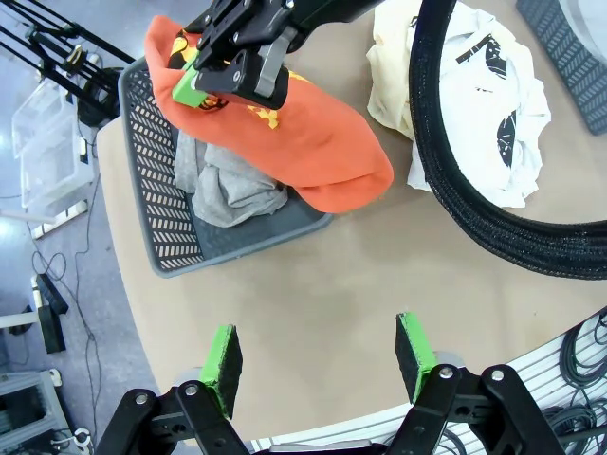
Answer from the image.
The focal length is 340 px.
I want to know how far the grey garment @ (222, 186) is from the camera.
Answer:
43.8 centimeters
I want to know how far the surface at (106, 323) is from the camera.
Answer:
150.3 centimeters
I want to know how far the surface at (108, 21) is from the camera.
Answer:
169.9 centimeters
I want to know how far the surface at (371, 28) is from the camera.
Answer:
47.7 centimeters
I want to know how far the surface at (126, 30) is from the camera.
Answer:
165.3 centimeters
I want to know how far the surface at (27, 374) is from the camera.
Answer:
133.7 centimeters
